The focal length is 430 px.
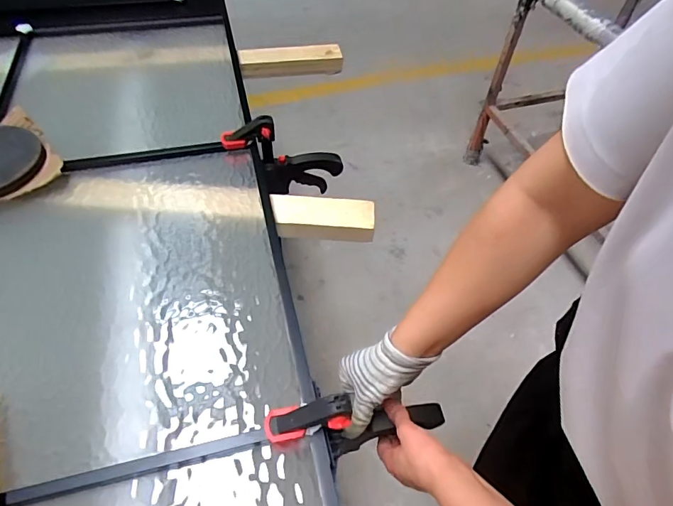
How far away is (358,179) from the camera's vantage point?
191.0 cm

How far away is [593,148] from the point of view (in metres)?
0.266

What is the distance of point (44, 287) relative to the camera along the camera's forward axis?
54.6 cm

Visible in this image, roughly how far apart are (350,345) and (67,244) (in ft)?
3.428

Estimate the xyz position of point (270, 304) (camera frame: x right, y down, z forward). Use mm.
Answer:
(-83, 65, 543)

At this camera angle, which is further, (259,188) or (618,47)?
(259,188)

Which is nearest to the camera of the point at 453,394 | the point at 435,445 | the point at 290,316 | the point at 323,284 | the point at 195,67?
the point at 435,445

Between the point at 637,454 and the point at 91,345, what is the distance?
0.523 metres

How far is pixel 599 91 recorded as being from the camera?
0.919 feet

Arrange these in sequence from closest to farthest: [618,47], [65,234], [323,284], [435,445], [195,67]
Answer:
[618,47] → [435,445] → [65,234] → [195,67] → [323,284]

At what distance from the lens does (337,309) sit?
1.538 metres

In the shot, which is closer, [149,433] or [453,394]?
[149,433]

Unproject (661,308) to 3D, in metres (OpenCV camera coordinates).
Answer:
(0.174, 0.030, 0.232)

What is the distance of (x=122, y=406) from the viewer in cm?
46.1

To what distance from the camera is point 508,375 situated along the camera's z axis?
129.5 centimetres

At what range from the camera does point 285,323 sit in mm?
536

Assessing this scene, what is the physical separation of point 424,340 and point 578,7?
128.9 cm

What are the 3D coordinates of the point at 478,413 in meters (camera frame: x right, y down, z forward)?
(0.423, 0.476, 1.288)

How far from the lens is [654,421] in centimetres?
24.2

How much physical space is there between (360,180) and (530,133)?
0.995 m

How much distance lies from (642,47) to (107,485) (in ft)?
1.799

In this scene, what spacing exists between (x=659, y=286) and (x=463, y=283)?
15.8 cm
